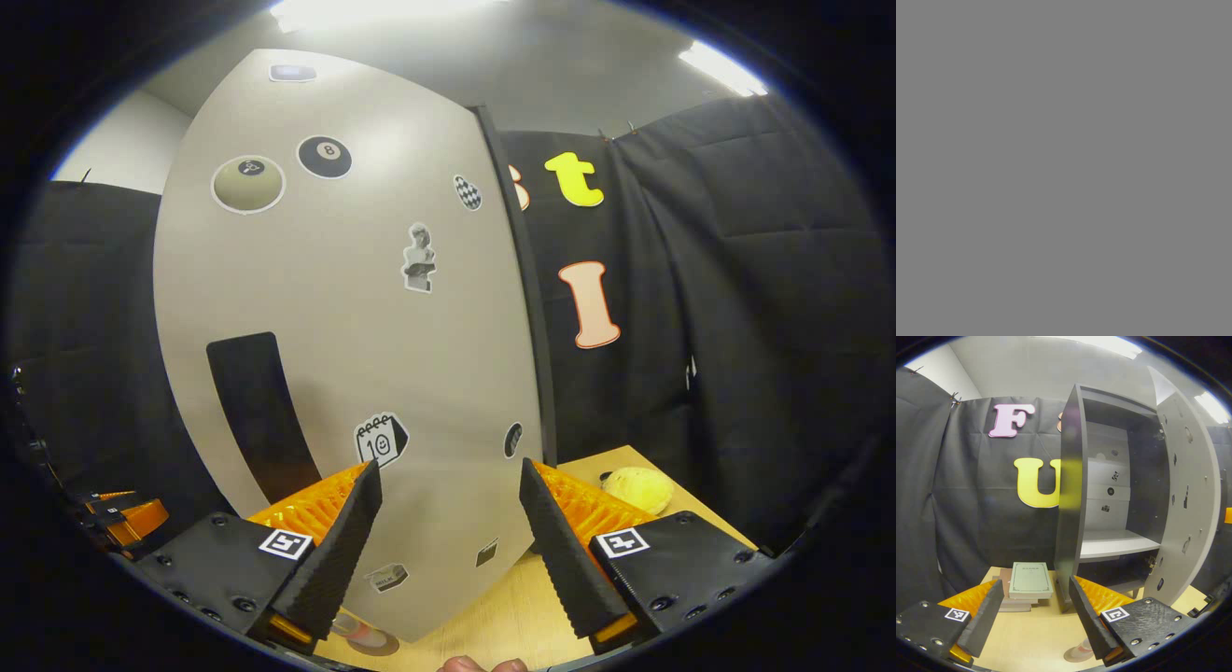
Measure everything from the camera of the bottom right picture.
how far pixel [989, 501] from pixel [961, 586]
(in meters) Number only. 0.747
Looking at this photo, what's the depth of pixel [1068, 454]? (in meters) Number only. 0.538
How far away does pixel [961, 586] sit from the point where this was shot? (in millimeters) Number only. 709
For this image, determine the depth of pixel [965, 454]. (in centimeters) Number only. 71.5
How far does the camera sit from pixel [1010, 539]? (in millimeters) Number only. 807
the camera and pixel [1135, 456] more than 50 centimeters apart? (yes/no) yes
